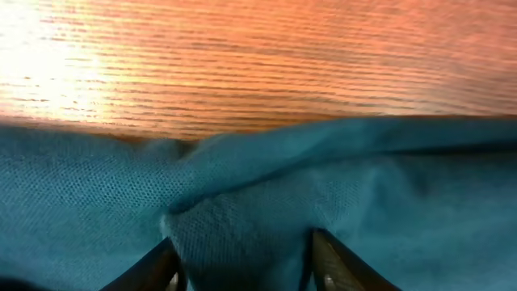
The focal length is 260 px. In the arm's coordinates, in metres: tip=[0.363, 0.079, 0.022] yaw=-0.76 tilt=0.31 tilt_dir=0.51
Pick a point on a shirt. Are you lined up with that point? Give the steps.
Shirt: at (241, 226)
Where the gripper would land: (255, 240)
Error right in the image ≈ -0.005 m
Error up in the image ≈ 0.008 m
Image right, in the arm's axes = (cos(yaw), sin(yaw)) = (cos(-0.76), sin(-0.76)) = (0.725, -0.689)
Image up, in the arm's axes = (-sin(yaw), cos(yaw)) = (0.689, 0.725)
Move = error right × image right + error up × image up = -0.005 × (0.725, -0.689) + 0.008 × (0.689, 0.725) = (0.002, 0.009) m
Goal = tip + move = (0.363, 0.079) + (0.002, 0.009) = (0.365, 0.088) m
Distance to move = √(0.002² + 0.009²) = 0.009 m
Lined up (within 0.02 m)? 0.009 < 0.02, so yes
